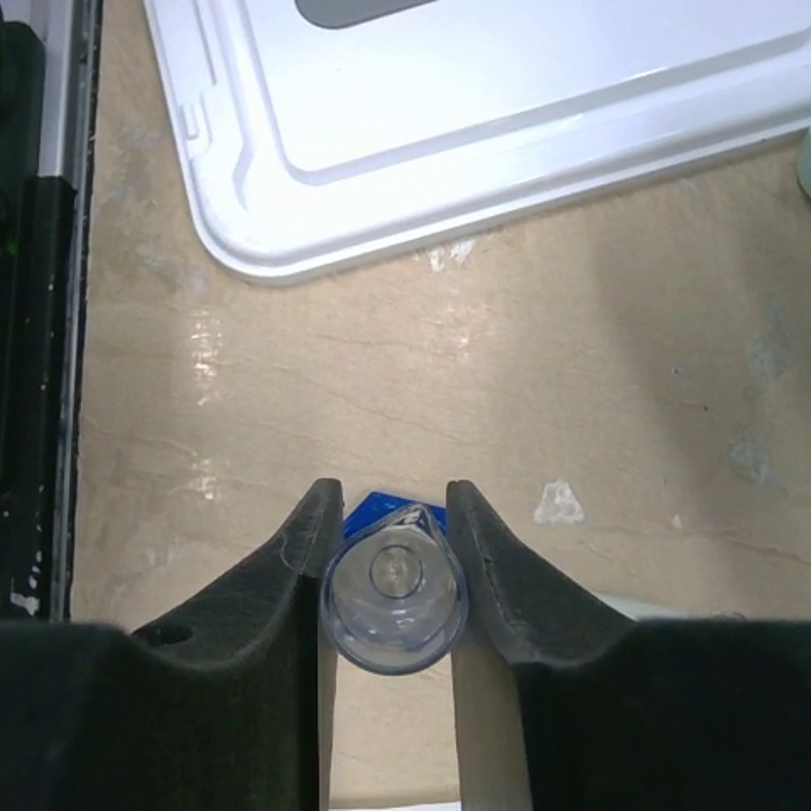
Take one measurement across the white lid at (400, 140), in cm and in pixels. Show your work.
True size ≈ 22.5 cm
Edge pixels: (178, 140), (764, 140)
Apparent size = 764 - 178 = 586 px
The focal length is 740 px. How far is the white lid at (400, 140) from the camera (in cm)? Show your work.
Depth = focal length × true size / apparent size = 740 × 22.5 / 586 = 28.4 cm
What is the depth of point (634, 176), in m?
0.276
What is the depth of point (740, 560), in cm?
25.4
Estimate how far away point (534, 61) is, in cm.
28.0
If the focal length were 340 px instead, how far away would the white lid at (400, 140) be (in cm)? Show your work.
Depth = focal length × true size / apparent size = 340 × 22.5 / 586 = 13.1 cm
